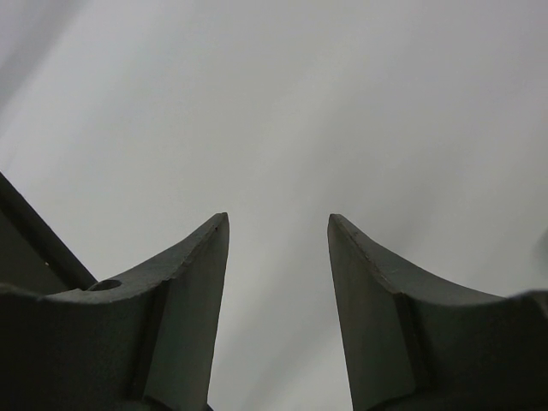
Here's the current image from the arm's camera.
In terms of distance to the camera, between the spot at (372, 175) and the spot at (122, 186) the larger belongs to the spot at (122, 186).
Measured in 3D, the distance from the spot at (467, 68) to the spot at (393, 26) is 0.103 m.
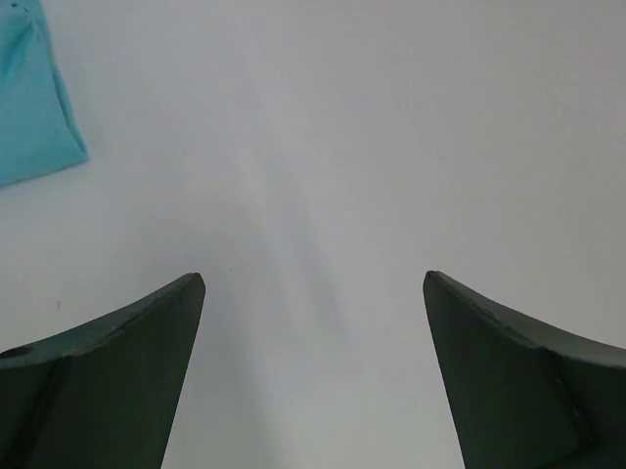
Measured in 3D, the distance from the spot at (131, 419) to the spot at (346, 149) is 0.290 m.
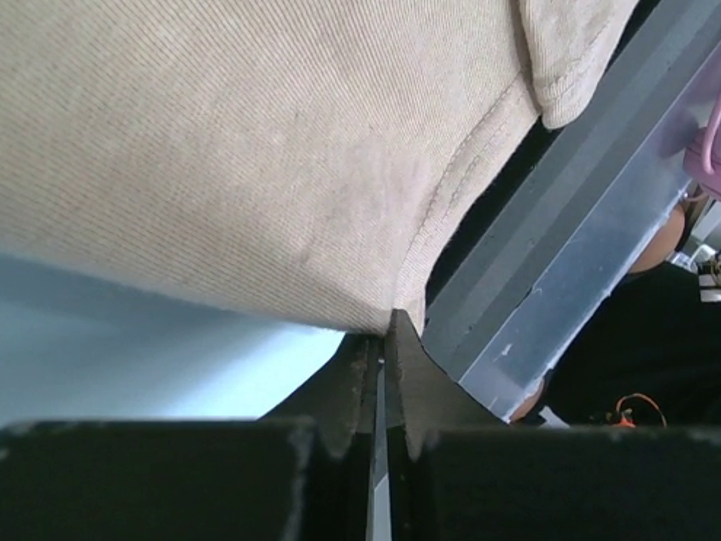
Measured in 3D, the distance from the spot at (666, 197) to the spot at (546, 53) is 0.447 m.
